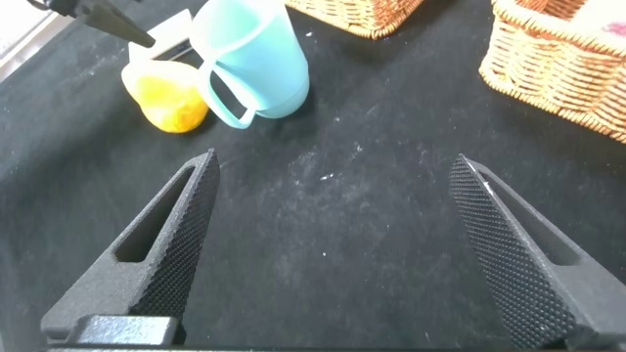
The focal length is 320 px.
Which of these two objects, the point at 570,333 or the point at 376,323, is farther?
the point at 376,323

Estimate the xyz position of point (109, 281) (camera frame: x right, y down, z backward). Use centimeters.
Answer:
(-4.7, 2.4, -7.4)

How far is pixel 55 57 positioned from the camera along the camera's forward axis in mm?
549

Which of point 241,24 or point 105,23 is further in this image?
point 105,23

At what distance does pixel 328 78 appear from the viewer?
1.032 ft

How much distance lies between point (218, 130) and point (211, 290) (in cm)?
16.2

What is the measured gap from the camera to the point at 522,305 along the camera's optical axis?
8.2cm

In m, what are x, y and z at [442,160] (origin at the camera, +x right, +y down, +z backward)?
(0.100, -0.014, -0.240)

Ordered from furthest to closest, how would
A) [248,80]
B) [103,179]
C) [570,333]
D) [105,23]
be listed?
[103,179] → [105,23] → [248,80] → [570,333]

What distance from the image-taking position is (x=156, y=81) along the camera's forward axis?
0.298 metres

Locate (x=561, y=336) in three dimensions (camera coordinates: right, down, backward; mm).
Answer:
(55, 35, -69)

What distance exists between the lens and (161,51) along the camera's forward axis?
16.06 inches

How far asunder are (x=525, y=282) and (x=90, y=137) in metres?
0.475

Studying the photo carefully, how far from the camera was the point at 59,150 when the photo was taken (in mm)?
416

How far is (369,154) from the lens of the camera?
26.3 centimetres

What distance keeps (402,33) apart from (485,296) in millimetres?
243

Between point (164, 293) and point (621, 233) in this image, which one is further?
point (621, 233)

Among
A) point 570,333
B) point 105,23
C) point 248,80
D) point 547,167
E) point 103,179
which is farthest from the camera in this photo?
point 103,179

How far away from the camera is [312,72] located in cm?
32.5

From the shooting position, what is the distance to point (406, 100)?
27.4 centimetres

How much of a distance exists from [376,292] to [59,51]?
0.667 m

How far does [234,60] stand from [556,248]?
223mm

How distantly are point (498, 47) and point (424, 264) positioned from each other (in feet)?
0.542
